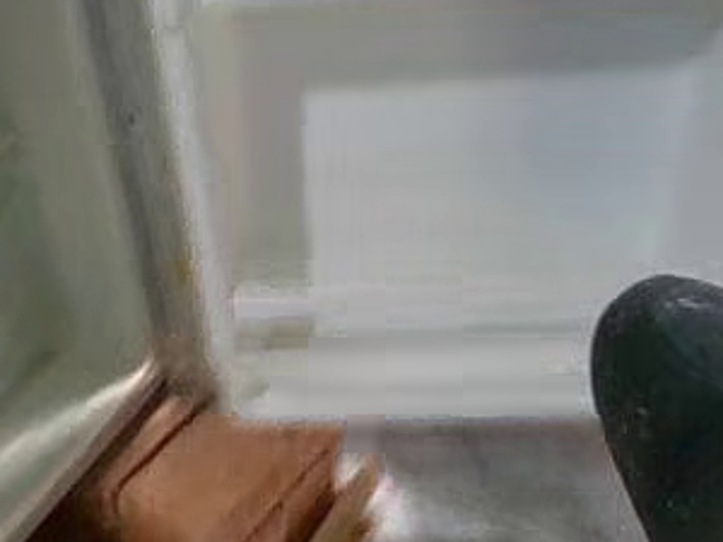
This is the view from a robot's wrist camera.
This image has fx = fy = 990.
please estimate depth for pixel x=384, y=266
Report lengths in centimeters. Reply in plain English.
The range from the camera to pixel x=384, y=266 is 78.9 cm.
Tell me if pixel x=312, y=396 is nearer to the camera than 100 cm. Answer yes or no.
Yes.
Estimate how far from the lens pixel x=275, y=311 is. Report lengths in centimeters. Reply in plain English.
The estimated depth of pixel x=275, y=311 from the camera is 70.7 cm.
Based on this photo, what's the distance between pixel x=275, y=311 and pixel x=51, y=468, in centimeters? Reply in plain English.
The straight-line distance between pixel x=275, y=311 and pixel x=51, y=468 is 25.5 cm.
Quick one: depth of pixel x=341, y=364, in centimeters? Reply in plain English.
Pixel x=341, y=364 appears at a camera distance of 75.1 cm.
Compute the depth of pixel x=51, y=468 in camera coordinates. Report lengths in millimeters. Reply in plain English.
The depth of pixel x=51, y=468 is 790 mm.
